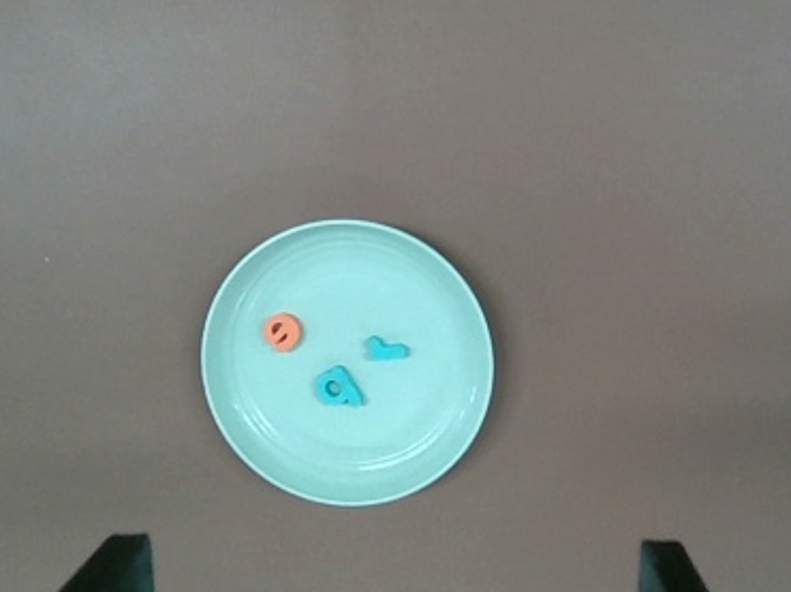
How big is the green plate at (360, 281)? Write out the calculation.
True size ≈ 19.9 cm
Opposite edges: (202, 363), (492, 363)
Size in pixels = 492 - 202 = 290 px
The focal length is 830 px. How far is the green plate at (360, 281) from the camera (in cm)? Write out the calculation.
Depth = focal length * true size / size in pixels = 830 * 19.9 / 290 = 57.0 cm
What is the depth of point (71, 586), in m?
0.128
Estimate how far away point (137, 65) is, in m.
0.565
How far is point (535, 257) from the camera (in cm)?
57.1
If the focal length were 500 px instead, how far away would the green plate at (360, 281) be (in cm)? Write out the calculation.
Depth = focal length * true size / size in pixels = 500 * 19.9 / 290 = 34.3 cm
